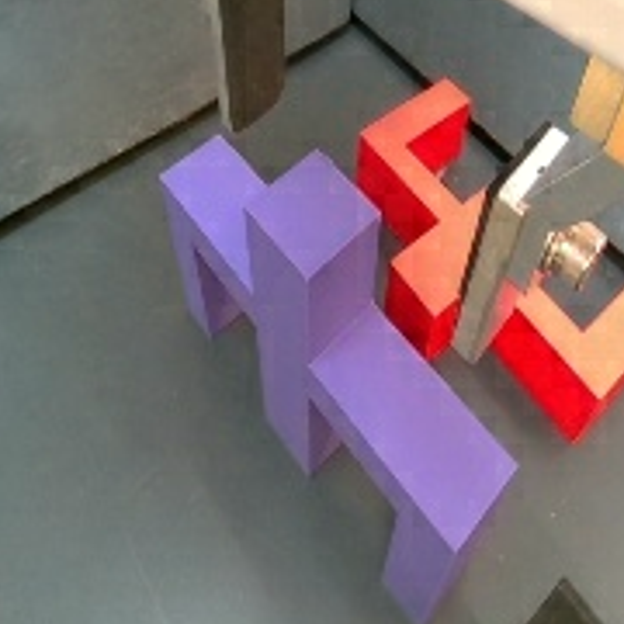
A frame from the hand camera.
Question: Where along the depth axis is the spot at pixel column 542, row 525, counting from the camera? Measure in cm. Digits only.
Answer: 22.4

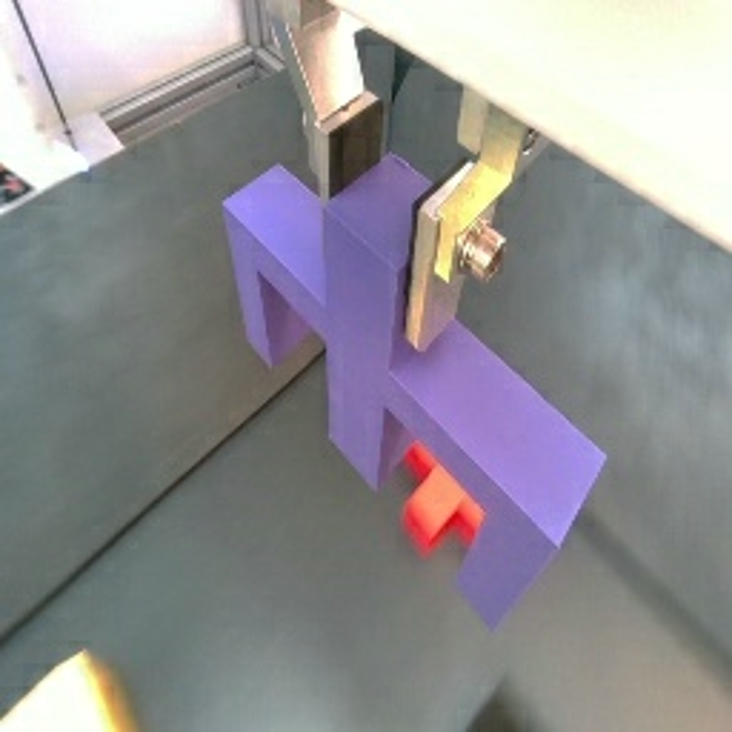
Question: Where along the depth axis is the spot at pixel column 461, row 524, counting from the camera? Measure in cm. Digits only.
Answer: 38.6

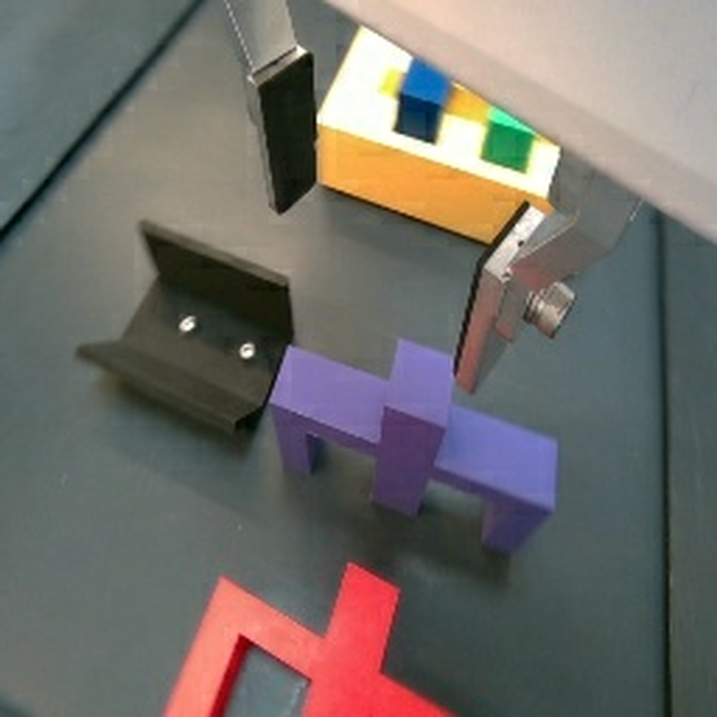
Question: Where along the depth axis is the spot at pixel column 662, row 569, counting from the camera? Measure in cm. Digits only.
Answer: 27.5

